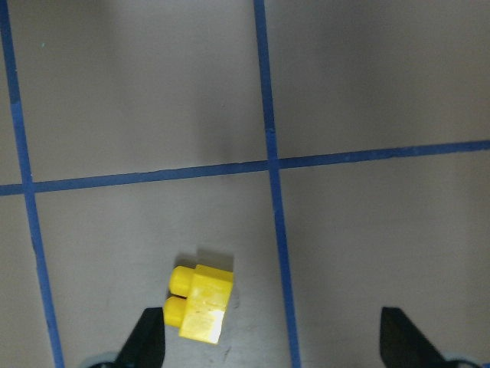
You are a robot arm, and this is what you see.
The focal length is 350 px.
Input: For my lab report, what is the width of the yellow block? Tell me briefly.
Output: Looks like 5.2 cm.
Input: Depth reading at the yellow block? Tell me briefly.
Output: Somewhere near 31.5 cm.
